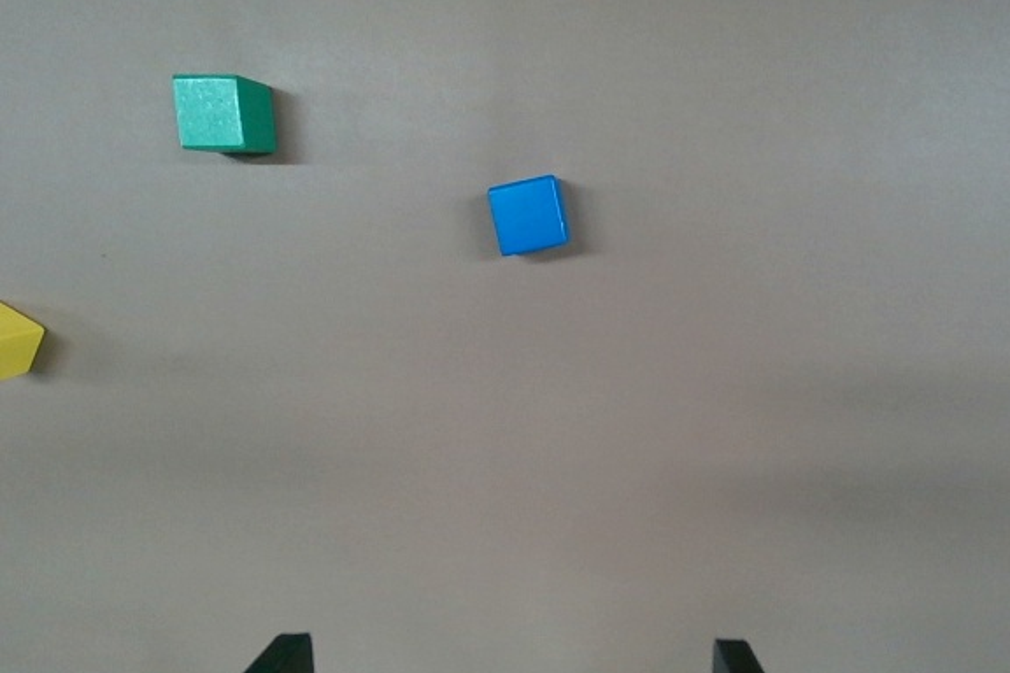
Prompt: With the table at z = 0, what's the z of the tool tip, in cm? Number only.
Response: 41.6

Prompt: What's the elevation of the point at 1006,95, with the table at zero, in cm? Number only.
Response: 0.0

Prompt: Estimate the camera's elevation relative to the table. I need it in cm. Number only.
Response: 55.5

